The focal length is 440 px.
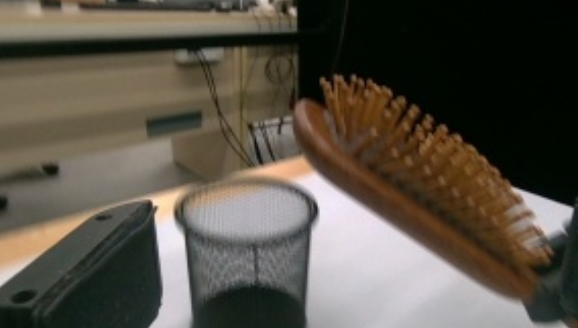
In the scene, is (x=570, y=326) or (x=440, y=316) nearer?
(x=570, y=326)

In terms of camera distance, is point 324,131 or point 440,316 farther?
point 440,316

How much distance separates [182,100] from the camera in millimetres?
1606

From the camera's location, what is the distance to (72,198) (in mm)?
1855

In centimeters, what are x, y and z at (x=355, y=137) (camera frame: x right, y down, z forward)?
(2.6, -1.0, 17.3)

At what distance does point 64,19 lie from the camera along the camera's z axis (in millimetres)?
1276

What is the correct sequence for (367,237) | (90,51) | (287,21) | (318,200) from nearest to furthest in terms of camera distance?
(367,237), (318,200), (90,51), (287,21)

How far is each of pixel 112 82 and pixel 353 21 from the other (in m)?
0.80

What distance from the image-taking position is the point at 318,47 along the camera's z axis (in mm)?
1537

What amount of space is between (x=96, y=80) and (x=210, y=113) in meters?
0.43

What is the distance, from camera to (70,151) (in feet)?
4.68

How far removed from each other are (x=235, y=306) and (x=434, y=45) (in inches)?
55.26

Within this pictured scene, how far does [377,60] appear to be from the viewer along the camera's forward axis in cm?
160.1

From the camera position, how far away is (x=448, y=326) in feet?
1.05

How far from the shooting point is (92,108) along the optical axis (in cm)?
142.3

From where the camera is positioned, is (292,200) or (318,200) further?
(318,200)

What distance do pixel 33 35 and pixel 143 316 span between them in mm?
1351

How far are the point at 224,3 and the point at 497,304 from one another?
165.9 centimetres

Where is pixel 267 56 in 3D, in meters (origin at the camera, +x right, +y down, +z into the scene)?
(-0.079, -0.417, 1.756)

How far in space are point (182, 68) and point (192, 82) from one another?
0.215 feet

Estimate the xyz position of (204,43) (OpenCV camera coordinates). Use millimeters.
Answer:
(-228, -326, 1240)

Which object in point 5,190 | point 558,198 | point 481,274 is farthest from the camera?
point 5,190

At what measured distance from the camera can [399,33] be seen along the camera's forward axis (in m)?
1.57
